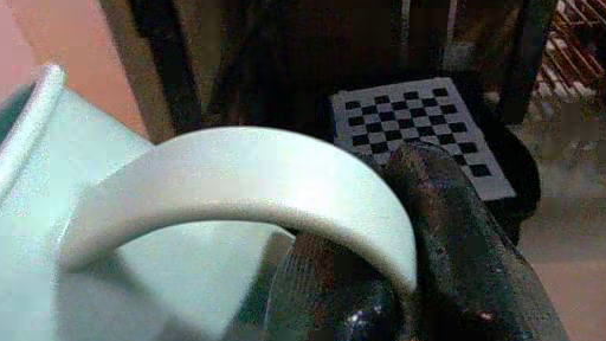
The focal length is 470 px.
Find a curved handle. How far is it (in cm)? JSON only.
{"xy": [277, 177], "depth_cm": 6.2}
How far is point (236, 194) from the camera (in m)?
0.06
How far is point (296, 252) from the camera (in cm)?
7.2
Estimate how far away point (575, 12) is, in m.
1.28
